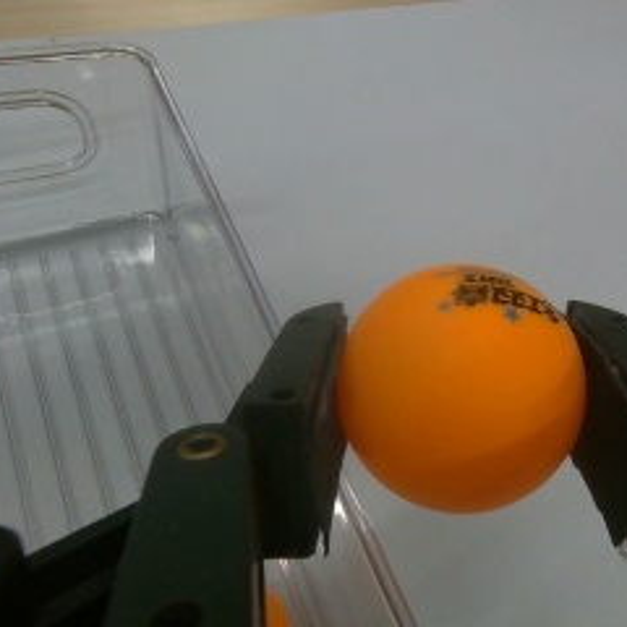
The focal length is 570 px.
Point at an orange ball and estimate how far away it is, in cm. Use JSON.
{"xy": [463, 364], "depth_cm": 6.8}
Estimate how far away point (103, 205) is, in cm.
21.6
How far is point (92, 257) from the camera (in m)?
0.21
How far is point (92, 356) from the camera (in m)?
0.19
